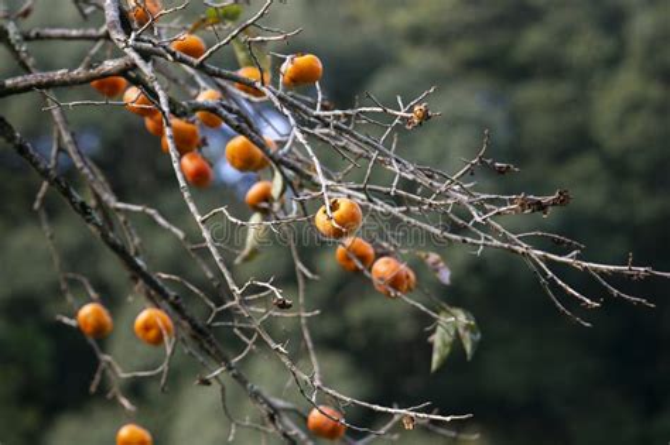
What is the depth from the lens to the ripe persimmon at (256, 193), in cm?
392.7
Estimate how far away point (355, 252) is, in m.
3.815
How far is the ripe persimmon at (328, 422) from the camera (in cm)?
377.6
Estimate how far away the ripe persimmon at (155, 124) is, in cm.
384.0
